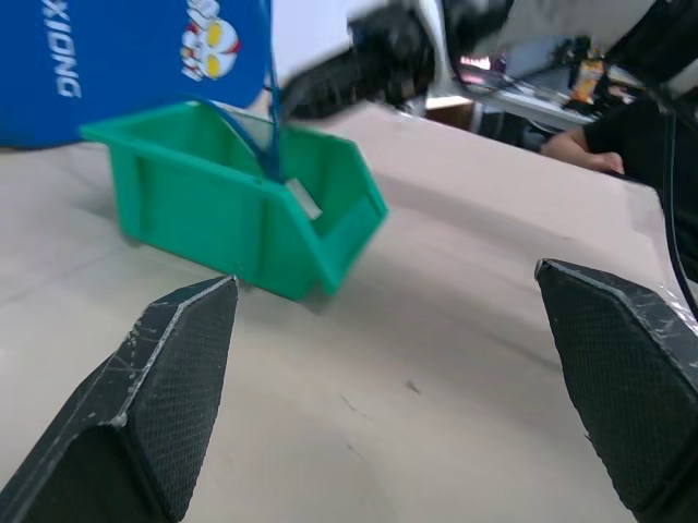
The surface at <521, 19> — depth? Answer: around 0.269 m
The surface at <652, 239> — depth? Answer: around 0.459 m
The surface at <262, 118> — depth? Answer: around 0.320 m
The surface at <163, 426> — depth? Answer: around 0.063 m
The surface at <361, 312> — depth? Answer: around 0.273 m
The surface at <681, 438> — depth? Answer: around 0.059 m
